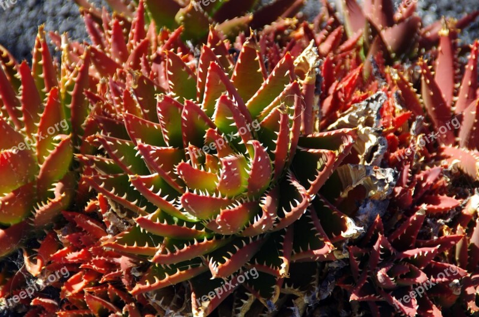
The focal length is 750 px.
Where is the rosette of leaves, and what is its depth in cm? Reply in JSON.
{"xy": [214, 166], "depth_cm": 69.1}
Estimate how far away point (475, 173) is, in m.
0.819
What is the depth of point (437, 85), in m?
0.859
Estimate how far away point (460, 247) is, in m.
0.775
